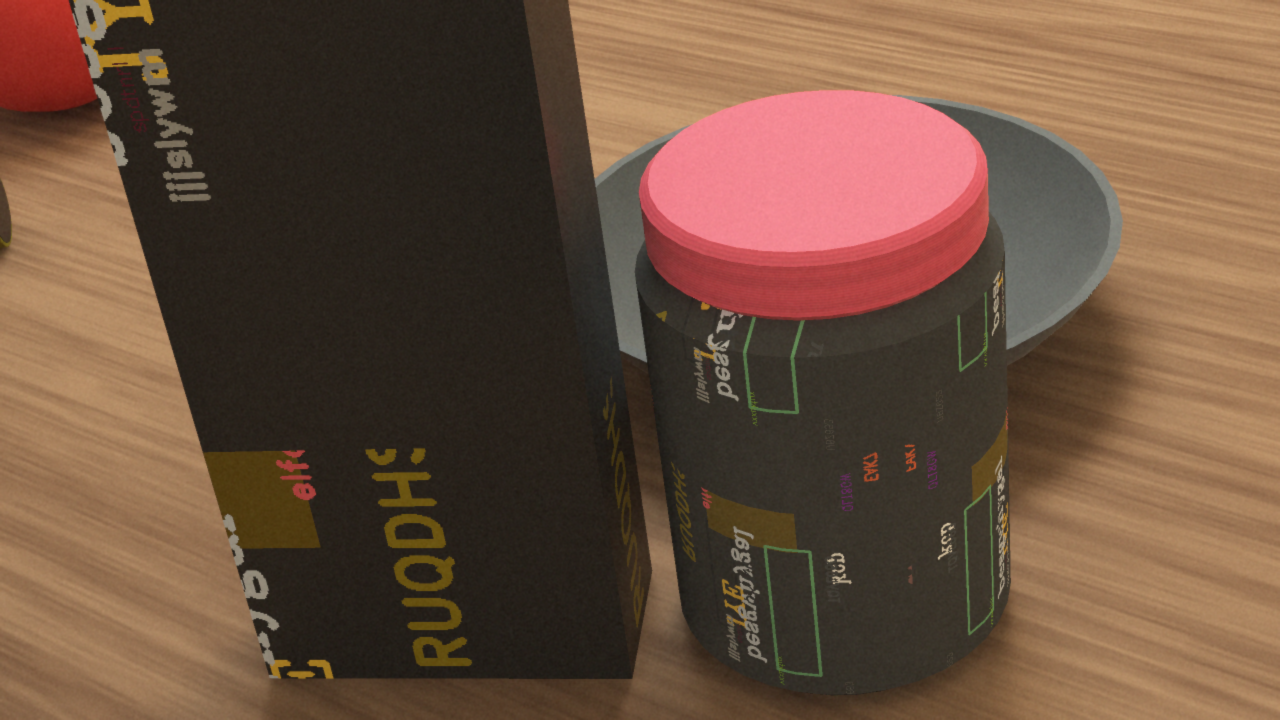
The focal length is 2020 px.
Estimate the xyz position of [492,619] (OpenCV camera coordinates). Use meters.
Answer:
(-0.032, 0.056, 0.437)

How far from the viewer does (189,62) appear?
0.367m

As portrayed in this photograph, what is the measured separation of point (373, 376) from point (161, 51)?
77 mm

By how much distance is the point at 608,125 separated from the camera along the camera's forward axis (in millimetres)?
662

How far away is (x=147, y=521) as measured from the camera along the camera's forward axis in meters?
0.511

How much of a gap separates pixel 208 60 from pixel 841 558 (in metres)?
0.155

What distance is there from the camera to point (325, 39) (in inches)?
14.22

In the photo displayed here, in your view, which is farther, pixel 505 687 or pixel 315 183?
pixel 505 687

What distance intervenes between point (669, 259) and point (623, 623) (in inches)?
3.54

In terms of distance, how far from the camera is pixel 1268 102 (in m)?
0.623

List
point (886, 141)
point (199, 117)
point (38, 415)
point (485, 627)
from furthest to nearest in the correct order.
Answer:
point (38, 415), point (485, 627), point (886, 141), point (199, 117)

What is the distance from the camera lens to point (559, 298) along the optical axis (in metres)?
0.387

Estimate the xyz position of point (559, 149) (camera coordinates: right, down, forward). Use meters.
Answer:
(-0.015, -0.040, 0.379)

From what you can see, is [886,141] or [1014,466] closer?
[886,141]

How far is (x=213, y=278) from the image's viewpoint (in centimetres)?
39.4

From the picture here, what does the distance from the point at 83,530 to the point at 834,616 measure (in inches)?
8.16

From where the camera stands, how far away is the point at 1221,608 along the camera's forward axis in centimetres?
43.9
